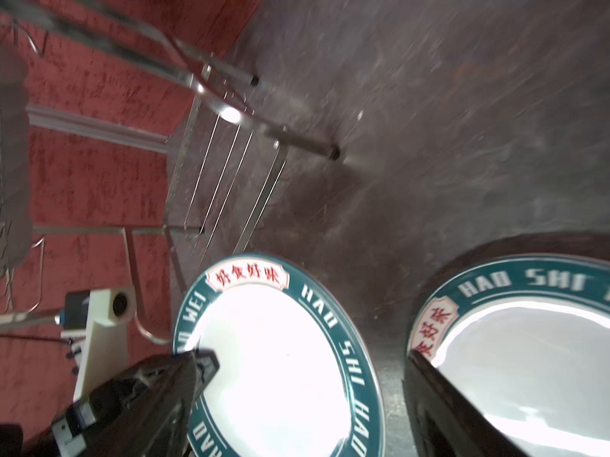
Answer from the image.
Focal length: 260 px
How far from the camera would you say the spot at pixel 588,66 is?
About 165 mm.
Who is nearer to the camera, the spot at pixel 0,270 or the spot at pixel 524,152?
The spot at pixel 524,152.
In this picture, how far from the camera is the spot at pixel 269,206?
About 398 mm.
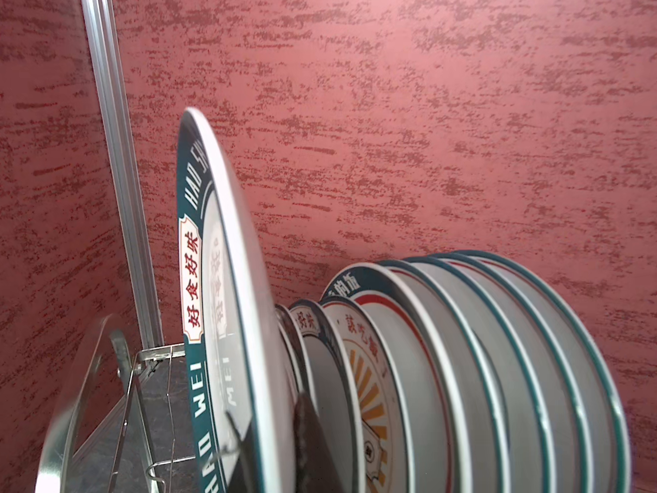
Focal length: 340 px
How far from the camera would you say the spot at pixel 630,351 is?
About 560 mm.
In this picture, how far from the camera is the spot at pixel 24,412?
About 467 mm.
